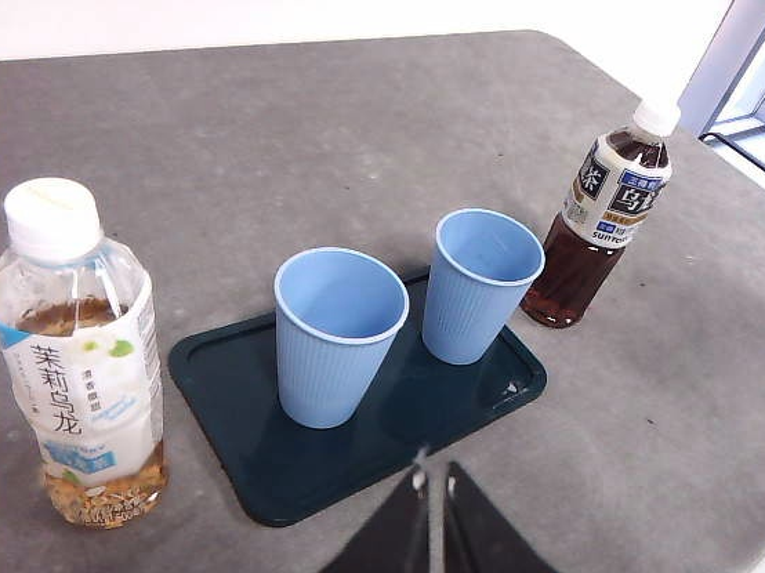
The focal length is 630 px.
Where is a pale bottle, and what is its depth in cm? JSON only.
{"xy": [82, 356], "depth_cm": 25.7}
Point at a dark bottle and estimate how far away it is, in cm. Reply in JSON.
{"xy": [602, 225], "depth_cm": 50.1}
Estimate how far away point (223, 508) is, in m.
0.392
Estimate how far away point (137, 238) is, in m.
0.523
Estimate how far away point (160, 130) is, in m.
0.627
